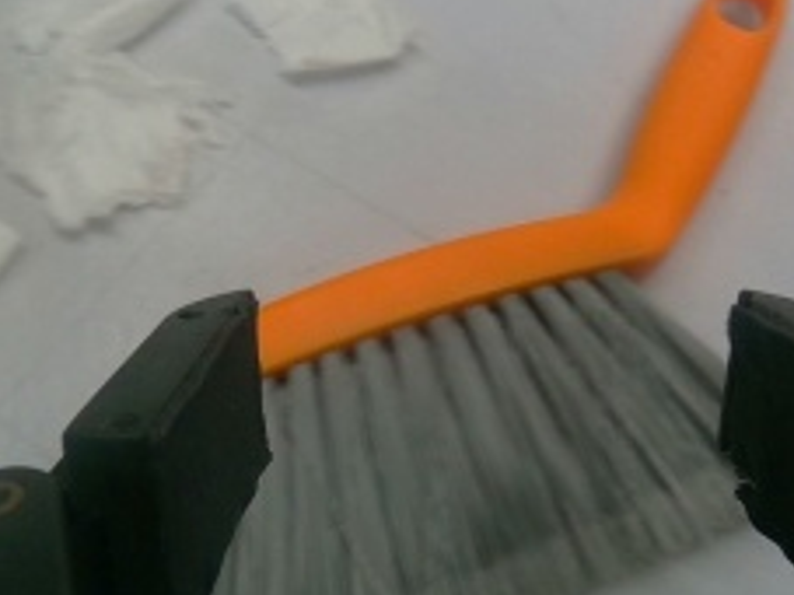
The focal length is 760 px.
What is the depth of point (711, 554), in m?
0.16
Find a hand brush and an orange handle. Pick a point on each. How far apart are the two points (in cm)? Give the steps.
Hand brush: pixel (491, 400), depth ≈ 15.8 cm
Orange handle: pixel (491, 264), depth ≈ 16.8 cm
Gap in the image plane ≈ 2.9 cm
Depth gap = 16.8 − 15.8 = 1.0 cm
Distance = √(gap in the image plane² + depth gap²) = √(2.9² + 1.0²) = 3.1 cm
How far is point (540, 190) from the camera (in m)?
0.20
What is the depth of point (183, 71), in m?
0.21
